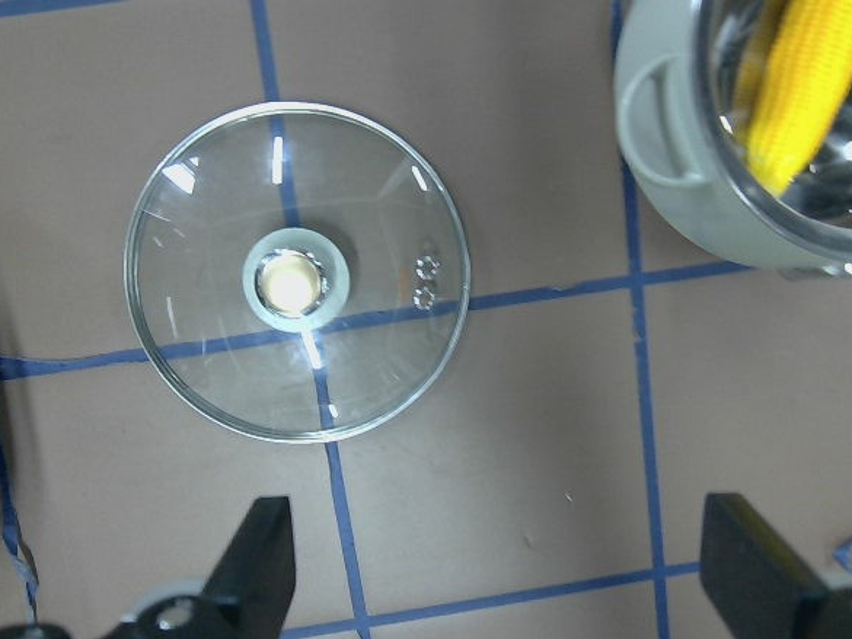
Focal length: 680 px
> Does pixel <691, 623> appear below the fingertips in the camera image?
yes
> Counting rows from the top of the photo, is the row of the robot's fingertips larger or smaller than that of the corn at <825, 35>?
larger
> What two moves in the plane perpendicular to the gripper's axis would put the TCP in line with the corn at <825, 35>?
20.5 cm right, then 16.9 cm up
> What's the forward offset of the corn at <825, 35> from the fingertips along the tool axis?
28.6 cm
